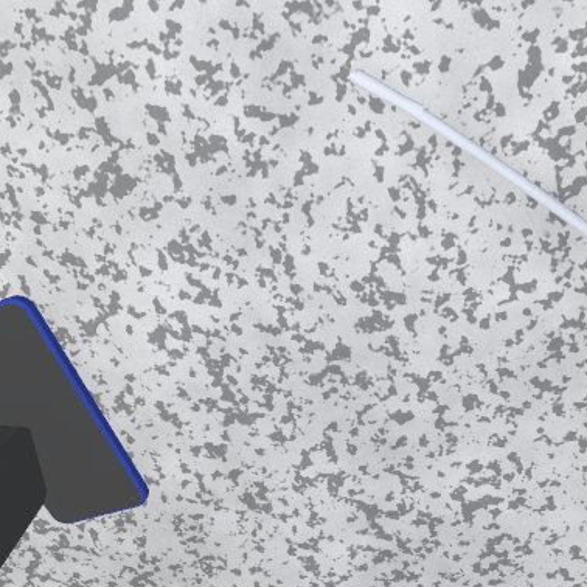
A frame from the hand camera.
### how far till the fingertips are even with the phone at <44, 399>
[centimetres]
Looks like 22.4 centimetres.

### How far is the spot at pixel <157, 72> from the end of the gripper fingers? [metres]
The spot at pixel <157, 72> is 0.253 metres away.

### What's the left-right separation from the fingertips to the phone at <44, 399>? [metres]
About 0.186 metres to the left.

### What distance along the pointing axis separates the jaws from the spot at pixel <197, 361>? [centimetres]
About 22.7 centimetres along the axis.

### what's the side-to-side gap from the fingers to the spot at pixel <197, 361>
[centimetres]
9.5 centimetres to the left, more or less.

